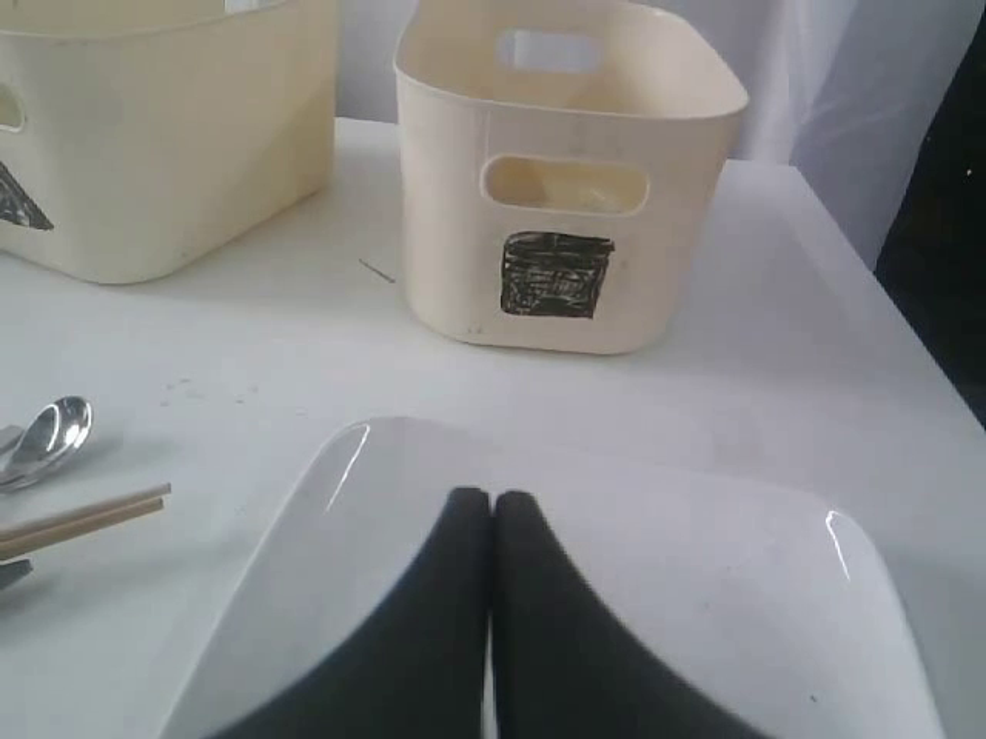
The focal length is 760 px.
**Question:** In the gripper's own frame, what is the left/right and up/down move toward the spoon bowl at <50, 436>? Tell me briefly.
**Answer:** Move the gripper 20.5cm to the left and 9.7cm down.

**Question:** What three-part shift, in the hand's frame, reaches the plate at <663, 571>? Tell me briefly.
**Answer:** Move 7.6cm to the right, 13.4cm down and 16.8cm forward.

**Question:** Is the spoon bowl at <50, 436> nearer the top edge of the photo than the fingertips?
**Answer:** Yes.

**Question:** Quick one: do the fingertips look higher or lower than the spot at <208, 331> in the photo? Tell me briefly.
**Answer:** The fingertips are lower in the photo.

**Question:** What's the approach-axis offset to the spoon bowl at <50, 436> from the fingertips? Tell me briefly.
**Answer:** About 22.3cm along the axis.

